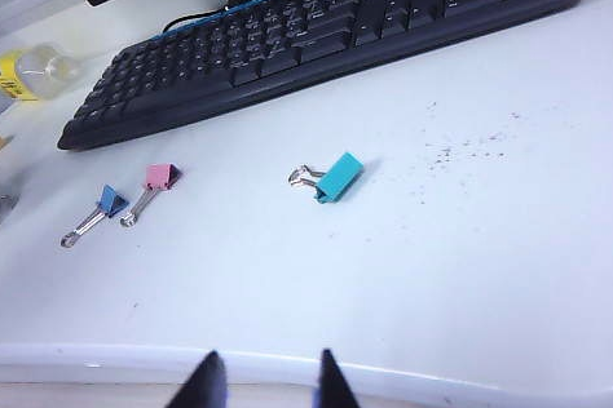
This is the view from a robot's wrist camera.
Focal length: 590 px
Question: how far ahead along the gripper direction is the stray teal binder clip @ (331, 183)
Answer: 175mm or so.

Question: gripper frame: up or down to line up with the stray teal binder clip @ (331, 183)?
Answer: It's down.

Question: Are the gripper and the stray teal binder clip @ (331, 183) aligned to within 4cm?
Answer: nope

